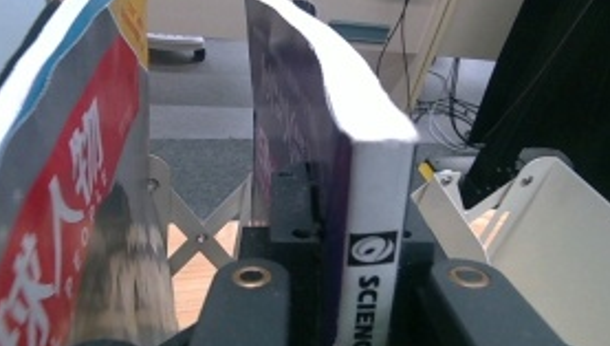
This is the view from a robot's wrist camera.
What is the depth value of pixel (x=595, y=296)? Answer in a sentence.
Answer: Pixel (x=595, y=296) has a depth from the camera of 12.8 inches.
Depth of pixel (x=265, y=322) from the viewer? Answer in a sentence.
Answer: The depth of pixel (x=265, y=322) is 2.5 inches.
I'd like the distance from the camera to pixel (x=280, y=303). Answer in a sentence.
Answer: Relative to the camera, pixel (x=280, y=303) sits at a depth of 2.6 inches.
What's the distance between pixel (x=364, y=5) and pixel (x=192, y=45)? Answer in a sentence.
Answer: A string stretched from pixel (x=364, y=5) to pixel (x=192, y=45) would measure 31.6 inches.
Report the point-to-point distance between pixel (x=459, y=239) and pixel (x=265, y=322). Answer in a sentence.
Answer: The distance of pixel (x=459, y=239) from pixel (x=265, y=322) is about 10.6 inches.
